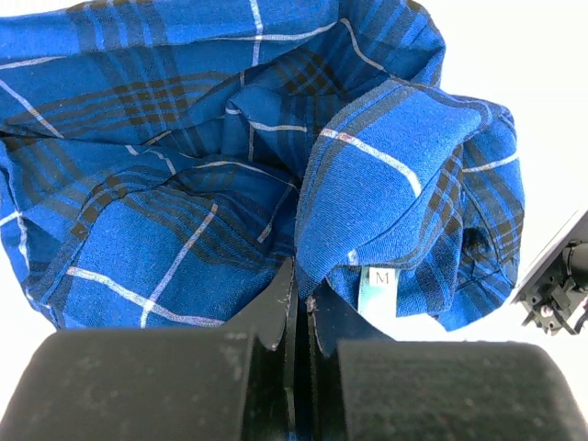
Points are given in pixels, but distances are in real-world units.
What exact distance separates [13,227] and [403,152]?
0.711 feet

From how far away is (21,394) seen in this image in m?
0.031

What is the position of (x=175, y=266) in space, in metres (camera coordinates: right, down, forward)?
(-0.061, 0.023, 0.179)

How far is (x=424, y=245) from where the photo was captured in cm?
13.4

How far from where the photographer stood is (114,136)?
228mm

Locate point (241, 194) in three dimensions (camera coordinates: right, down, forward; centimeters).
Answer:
(-3.7, -1.7, 23.3)

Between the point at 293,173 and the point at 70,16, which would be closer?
the point at 70,16

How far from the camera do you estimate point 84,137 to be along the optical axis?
0.726 feet

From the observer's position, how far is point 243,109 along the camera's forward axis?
223 mm

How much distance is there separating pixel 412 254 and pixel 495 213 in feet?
0.246

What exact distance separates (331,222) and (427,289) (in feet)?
0.255

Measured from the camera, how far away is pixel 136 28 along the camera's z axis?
0.585ft

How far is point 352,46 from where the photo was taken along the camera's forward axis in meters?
0.208

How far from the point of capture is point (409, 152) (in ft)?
0.377

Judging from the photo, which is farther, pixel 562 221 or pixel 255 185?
pixel 562 221

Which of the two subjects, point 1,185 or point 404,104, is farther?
point 1,185

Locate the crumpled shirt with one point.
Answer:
(184, 193)

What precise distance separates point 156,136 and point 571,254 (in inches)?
19.49
